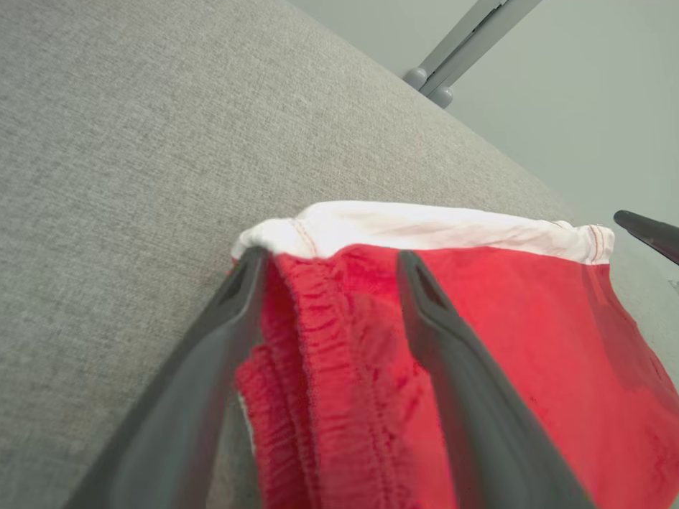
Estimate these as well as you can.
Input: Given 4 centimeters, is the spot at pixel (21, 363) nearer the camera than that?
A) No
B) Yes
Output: A
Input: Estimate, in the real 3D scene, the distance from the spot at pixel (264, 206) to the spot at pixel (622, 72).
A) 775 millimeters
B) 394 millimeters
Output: A
